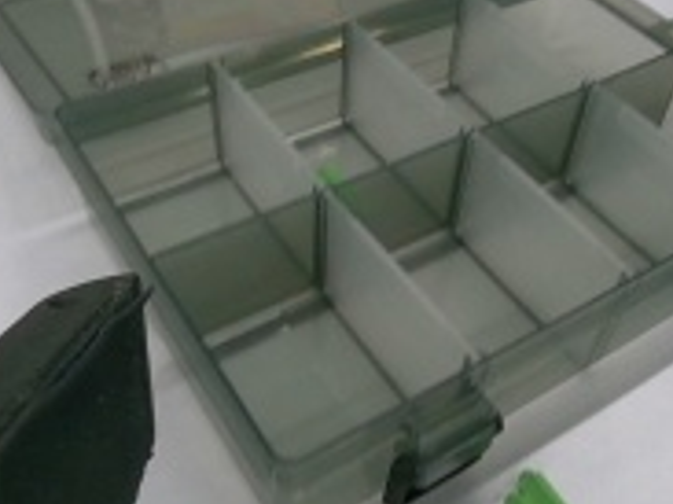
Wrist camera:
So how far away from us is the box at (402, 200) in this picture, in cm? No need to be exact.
23 centimeters
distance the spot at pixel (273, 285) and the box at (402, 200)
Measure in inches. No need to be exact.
2 inches
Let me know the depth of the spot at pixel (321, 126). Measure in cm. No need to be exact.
28 centimeters
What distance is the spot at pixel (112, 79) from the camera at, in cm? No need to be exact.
27 centimeters
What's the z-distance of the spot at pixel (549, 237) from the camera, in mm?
211 millimeters
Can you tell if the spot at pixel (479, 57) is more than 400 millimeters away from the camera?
No
